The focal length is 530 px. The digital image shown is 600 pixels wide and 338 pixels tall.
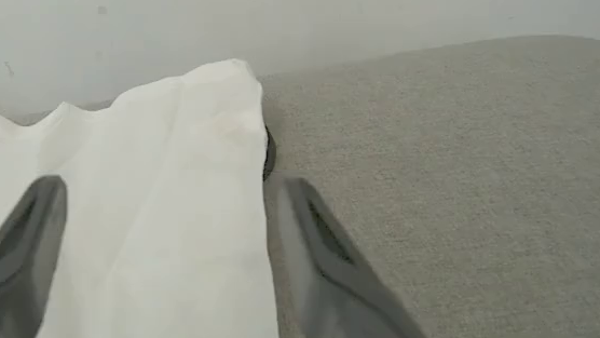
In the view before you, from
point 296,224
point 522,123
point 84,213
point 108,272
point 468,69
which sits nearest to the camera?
point 296,224

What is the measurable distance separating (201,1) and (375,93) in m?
0.246

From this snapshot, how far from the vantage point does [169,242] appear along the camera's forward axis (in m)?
0.250

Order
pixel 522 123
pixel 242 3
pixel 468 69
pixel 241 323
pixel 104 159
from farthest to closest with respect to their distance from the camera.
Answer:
pixel 242 3 → pixel 468 69 → pixel 522 123 → pixel 104 159 → pixel 241 323

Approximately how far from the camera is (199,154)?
1.003 feet

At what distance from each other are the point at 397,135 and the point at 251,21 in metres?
0.285

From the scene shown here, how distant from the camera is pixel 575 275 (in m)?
0.253

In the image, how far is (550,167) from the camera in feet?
1.039

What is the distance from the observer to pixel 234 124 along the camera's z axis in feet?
1.060

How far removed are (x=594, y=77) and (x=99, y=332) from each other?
1.235 ft

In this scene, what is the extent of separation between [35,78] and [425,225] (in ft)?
1.566

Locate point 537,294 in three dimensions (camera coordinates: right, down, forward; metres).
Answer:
(0.093, 0.050, 0.244)

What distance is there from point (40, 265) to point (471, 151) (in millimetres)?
283

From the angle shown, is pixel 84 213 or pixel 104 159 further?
pixel 104 159

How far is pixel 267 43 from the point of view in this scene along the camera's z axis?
0.590 metres

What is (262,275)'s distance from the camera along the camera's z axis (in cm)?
22.6

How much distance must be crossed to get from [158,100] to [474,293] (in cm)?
22.4

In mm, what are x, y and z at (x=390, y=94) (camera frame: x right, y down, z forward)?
(62, -53, 400)

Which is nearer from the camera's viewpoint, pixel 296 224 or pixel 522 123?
pixel 296 224

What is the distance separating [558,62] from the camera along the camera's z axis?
44.8cm

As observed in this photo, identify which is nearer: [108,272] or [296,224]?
[296,224]

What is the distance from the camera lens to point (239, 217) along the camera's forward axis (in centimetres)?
25.4

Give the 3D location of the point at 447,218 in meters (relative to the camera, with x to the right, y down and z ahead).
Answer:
(0.068, 0.023, 0.281)
